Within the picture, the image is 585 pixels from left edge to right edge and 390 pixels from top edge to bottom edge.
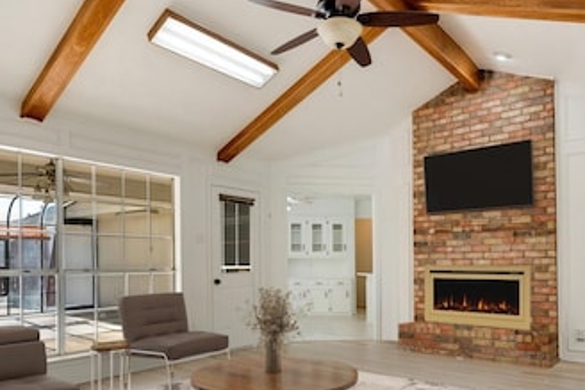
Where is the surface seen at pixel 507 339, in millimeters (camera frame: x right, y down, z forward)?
(2491, 1685, 5143)

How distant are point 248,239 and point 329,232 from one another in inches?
125

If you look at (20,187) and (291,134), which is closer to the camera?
(20,187)

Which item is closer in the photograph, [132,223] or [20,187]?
[20,187]

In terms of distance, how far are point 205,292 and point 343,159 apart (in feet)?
9.31

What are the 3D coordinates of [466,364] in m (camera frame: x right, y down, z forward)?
(1.98, 1.94, 5.04)

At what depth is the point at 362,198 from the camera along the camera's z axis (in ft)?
32.7

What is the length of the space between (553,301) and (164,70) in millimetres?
4787

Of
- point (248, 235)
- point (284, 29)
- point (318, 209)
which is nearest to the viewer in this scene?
point (284, 29)

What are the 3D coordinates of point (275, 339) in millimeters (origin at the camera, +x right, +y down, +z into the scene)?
(-110, 972, 3025)

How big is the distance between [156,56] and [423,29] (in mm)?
2454

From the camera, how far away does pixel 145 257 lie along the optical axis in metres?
5.50

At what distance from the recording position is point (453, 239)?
5955 millimetres

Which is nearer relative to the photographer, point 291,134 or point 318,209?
point 291,134

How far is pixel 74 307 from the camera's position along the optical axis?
15.7 feet

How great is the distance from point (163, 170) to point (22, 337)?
2772 mm

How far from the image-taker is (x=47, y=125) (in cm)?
469

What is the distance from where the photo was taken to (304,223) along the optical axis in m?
9.69

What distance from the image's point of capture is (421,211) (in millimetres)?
6313

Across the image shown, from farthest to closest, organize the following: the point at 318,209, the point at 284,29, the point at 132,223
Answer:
the point at 318,209
the point at 132,223
the point at 284,29

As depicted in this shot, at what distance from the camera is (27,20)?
3652mm

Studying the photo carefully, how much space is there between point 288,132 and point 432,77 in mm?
1920

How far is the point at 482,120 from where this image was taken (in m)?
5.96
